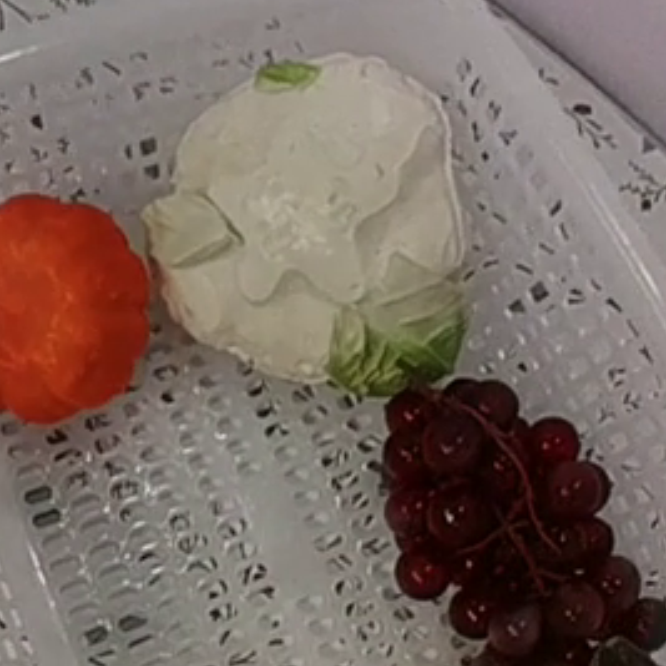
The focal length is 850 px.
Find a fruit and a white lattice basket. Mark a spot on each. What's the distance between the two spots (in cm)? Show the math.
Fruit: pixel (43, 288), depth ~ 27.1 cm
White lattice basket: pixel (143, 599), depth ~ 29.6 cm
Difference in the image plane ~ 11.9 cm
Depth difference = 29.6 - 27.1 = 2.5 cm
Straight-line distance = sqrt(difference in the image plane**2 + depth difference**2) = sqrt(11.9**2 + 2.5**2) = 12.2 cm
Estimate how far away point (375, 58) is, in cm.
28.9
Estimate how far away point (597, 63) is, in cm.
43.7
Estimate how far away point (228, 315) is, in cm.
29.5
